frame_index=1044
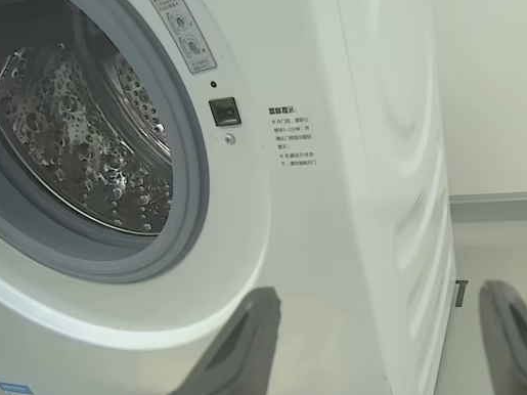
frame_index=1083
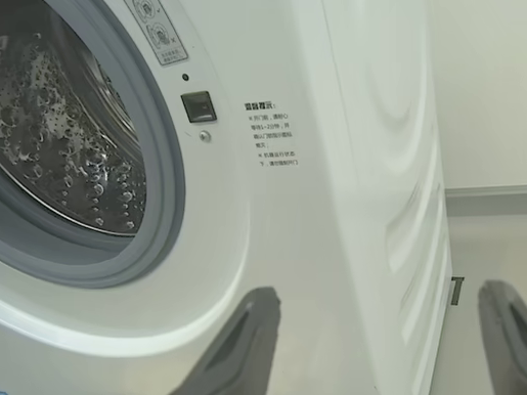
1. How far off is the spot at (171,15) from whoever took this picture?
14.3 inches.
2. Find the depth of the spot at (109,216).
22.7 inches.
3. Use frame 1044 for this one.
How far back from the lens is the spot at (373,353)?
17.9 inches.
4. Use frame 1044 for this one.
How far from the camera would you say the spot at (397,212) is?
19.4 inches.
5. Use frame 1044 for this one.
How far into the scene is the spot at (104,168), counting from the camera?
26.6 inches.
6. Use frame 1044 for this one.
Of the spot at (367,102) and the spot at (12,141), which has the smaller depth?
The spot at (367,102).
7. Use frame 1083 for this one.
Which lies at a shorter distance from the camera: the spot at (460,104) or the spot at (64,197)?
The spot at (64,197).
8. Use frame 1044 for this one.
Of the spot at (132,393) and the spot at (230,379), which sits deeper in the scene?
The spot at (132,393).
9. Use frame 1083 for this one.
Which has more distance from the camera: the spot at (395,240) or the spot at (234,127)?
The spot at (395,240).
